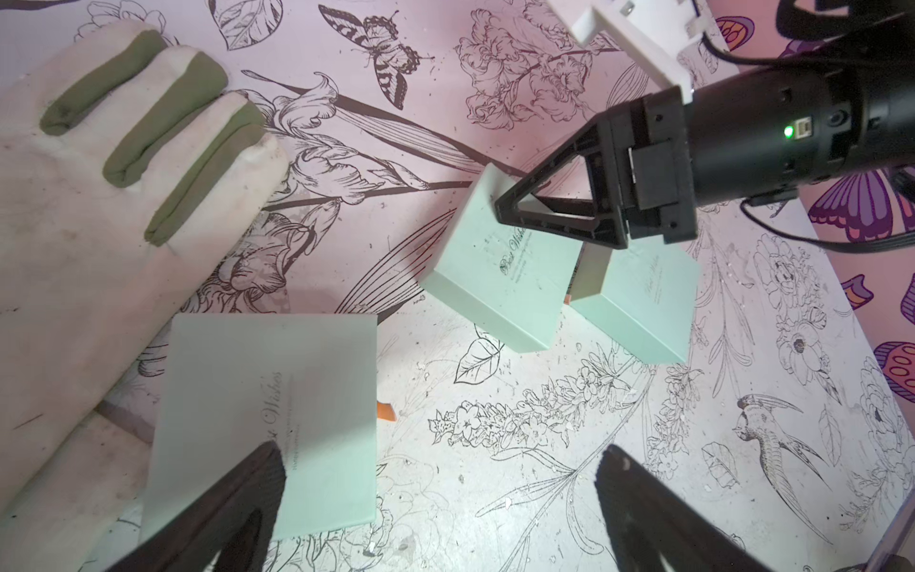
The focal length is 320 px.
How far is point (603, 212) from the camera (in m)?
0.178
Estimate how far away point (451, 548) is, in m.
0.192
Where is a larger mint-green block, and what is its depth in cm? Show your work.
Location: (500, 270)
Opposite edges: (450, 222), (563, 299)
Size in pixels = √((563 − 450)² + (299 − 222)²) = 137 px
Physical size ≈ 9.2 cm
Distance = focal length × physical size ÷ size in pixels = 320 × 9.2 ÷ 137 = 21.5 cm
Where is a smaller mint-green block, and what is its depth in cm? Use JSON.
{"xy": [634, 287], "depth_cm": 24.6}
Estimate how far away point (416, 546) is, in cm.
18.5
